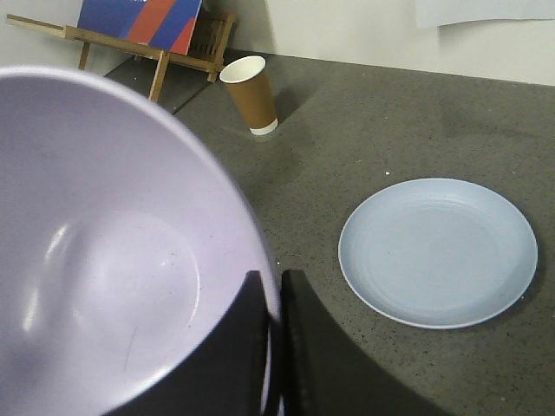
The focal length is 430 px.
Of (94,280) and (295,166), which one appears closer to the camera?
(94,280)

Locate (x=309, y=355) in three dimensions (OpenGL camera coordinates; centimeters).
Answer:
(0.5, -2.8, -7.6)

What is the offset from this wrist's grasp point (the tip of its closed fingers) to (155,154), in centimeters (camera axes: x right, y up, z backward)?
(-3.9, 4.2, -1.5)

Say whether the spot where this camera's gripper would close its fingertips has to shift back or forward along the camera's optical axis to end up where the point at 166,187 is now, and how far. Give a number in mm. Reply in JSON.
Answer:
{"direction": "forward", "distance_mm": 23}

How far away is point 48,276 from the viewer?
155 millimetres

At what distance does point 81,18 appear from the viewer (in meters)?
1.207

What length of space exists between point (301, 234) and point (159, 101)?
644mm

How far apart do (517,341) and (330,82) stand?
2.054ft

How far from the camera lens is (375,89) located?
2.777ft

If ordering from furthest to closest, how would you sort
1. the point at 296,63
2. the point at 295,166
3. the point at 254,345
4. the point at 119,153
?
the point at 296,63 → the point at 295,166 → the point at 119,153 → the point at 254,345

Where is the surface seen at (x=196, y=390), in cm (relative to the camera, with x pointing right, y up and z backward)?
(-1.2, -2.9, -6.4)

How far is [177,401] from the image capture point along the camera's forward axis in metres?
0.060

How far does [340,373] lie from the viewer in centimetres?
7.0

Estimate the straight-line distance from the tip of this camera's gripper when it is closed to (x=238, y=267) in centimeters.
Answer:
3.3

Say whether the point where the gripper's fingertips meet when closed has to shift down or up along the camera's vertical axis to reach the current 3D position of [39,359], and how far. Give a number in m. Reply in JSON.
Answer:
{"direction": "down", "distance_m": 0.028}

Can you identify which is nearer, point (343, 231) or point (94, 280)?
point (94, 280)

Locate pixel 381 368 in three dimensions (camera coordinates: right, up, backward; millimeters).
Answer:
(17, -29, -73)

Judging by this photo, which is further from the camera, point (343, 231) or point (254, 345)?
point (343, 231)

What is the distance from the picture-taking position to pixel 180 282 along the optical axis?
16.5cm

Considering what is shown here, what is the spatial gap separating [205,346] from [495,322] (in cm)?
46.9

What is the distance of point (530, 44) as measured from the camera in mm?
685

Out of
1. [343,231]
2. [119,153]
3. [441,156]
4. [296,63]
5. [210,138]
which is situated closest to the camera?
[119,153]

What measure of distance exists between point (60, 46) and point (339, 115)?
88.4 centimetres

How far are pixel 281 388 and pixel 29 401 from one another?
102 millimetres

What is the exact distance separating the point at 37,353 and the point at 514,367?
0.435 m

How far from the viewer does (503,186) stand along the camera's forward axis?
58.6 cm

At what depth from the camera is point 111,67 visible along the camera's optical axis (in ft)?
4.450
